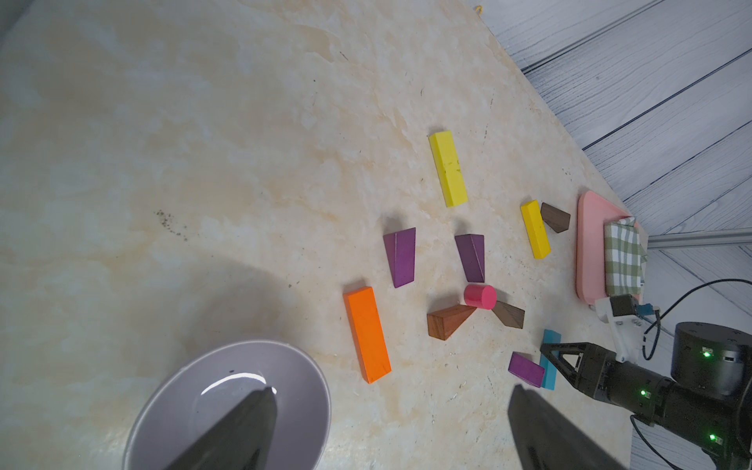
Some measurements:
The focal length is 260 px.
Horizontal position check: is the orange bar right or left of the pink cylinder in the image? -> Left
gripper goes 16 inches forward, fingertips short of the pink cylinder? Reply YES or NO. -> NO
